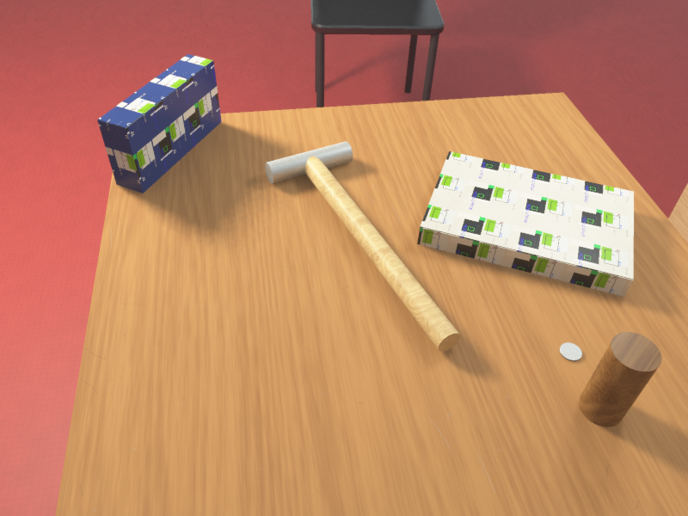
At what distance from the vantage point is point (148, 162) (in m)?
0.72

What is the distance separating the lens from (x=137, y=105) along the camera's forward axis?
69.4cm

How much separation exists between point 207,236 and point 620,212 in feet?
1.55

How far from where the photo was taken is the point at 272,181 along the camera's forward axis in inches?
29.13

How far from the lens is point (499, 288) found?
63.4 cm

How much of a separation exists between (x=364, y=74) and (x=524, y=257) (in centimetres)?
217.7

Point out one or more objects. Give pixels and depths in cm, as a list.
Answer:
- box (161,122): 71.6 cm
- hammer (366,236): 65.1 cm
- coin (570,352): 57.6 cm
- book (533,223): 67.0 cm

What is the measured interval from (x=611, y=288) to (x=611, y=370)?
173 millimetres

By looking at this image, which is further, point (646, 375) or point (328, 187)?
point (328, 187)

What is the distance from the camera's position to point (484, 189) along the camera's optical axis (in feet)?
2.33

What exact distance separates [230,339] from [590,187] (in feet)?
1.50

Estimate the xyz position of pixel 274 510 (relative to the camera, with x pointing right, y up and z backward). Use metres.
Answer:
(-0.053, -0.194, -0.462)

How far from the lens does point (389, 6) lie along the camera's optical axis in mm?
2060

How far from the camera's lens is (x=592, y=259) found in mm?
632

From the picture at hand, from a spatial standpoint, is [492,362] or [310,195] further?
[310,195]

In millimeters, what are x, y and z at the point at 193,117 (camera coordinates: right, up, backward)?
(-194, 182, -776)

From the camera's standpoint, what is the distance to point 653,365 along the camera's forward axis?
46.7cm

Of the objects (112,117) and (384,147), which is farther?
(384,147)
